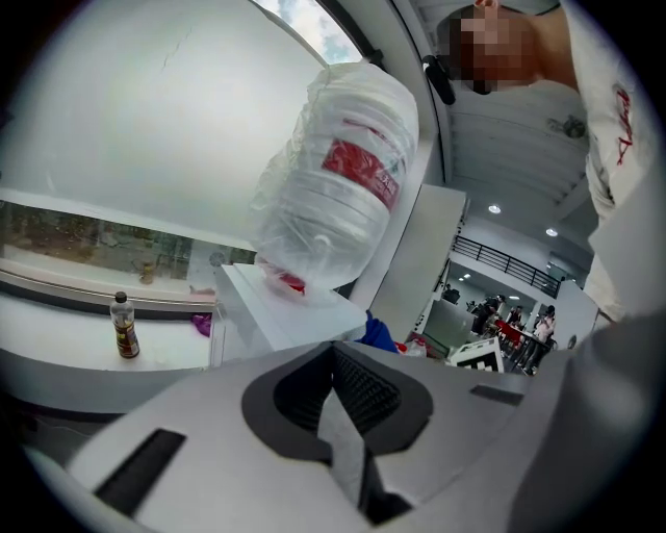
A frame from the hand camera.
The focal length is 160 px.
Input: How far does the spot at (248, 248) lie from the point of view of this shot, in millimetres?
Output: 773
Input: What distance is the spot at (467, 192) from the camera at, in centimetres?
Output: 192.4
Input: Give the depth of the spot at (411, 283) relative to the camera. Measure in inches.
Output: 48.3
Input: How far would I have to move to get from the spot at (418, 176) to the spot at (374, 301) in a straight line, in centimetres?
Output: 128.0
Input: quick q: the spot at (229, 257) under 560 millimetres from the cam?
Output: nope
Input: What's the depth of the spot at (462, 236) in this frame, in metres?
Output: 5.707
